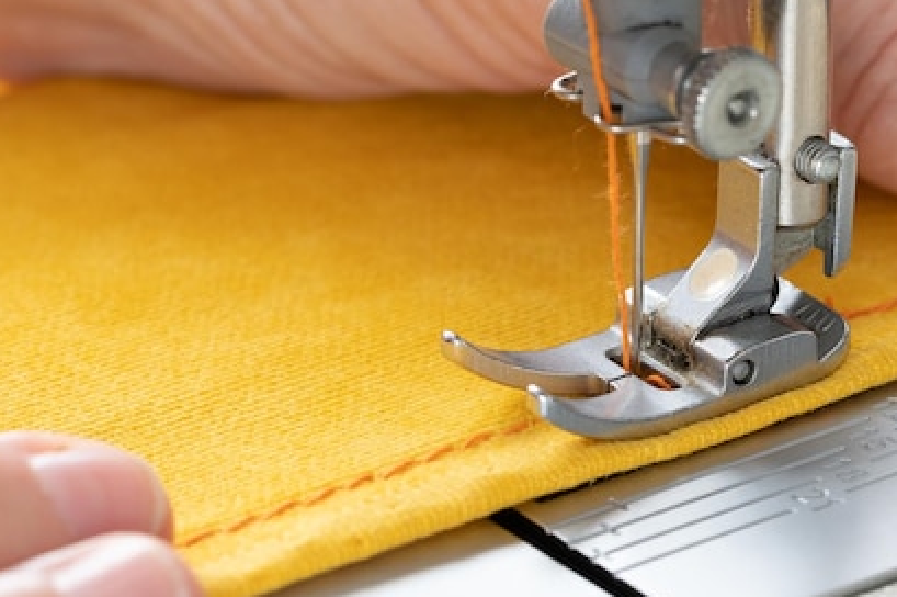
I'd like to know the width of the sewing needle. approx. 0.1 cm
